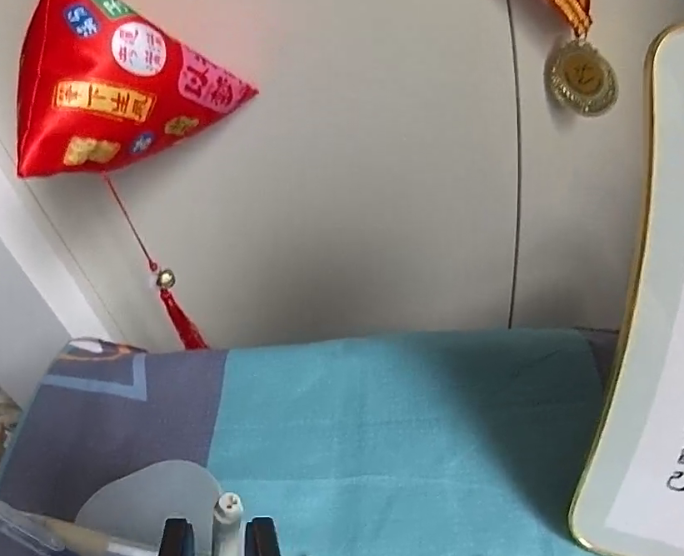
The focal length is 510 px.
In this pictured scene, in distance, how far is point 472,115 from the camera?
44.4cm

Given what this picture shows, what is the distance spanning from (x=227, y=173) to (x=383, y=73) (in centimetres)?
18.6

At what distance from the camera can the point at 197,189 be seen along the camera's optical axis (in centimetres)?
51.4

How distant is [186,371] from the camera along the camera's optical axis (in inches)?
13.90

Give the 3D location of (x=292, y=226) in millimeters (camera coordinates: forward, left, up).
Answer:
(539, 51, 55)

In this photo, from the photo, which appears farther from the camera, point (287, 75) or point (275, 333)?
point (275, 333)

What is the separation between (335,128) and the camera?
0.464 m

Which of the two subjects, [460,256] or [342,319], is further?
[342,319]

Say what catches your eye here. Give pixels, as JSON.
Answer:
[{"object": "white pen", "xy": [224, 532]}]

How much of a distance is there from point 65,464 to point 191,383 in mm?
108

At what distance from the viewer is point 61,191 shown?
517mm

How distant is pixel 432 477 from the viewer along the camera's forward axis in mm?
266

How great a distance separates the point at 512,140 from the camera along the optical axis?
455 mm

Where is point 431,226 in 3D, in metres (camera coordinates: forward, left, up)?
(0.527, -0.093, 0.055)

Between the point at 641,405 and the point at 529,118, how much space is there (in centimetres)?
31.6

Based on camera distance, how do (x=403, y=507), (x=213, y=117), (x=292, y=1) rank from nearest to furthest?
(x=403, y=507) < (x=292, y=1) < (x=213, y=117)

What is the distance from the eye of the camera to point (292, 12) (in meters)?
0.392

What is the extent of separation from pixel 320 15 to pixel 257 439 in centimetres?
33.7
